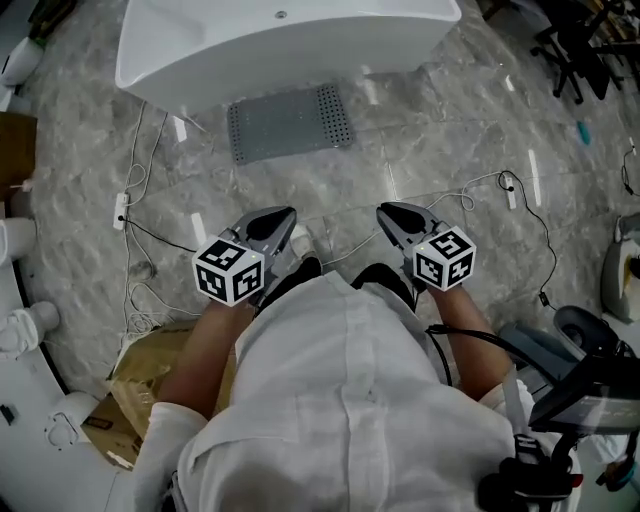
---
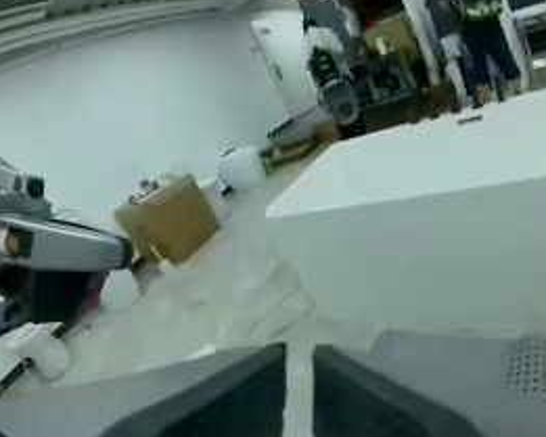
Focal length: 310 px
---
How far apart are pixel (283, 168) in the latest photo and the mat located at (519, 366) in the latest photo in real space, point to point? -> 3.80 meters.
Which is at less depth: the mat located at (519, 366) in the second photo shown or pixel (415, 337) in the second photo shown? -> The mat located at (519, 366) in the second photo shown.
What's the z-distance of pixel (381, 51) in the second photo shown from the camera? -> 3.03 meters.
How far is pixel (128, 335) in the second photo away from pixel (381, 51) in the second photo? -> 3.57 meters.
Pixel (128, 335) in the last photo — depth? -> 2.16 meters.
